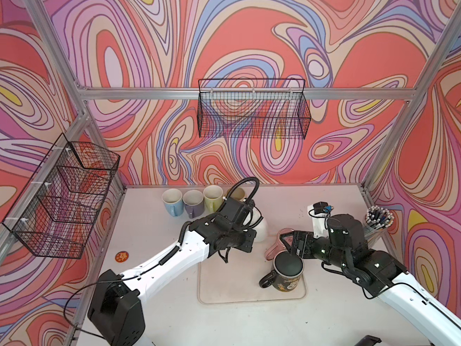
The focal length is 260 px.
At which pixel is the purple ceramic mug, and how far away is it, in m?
(194, 203), 1.060 m
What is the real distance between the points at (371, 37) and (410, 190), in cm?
54.3
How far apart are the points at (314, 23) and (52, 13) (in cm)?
76.9
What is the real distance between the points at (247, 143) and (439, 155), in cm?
67.1
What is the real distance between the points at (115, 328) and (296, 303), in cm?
62.4
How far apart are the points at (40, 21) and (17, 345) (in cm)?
88.7
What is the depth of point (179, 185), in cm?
123.4
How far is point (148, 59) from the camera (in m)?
0.85
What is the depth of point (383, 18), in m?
0.77
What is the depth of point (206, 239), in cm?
55.1
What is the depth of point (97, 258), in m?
1.04
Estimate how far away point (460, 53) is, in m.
0.76
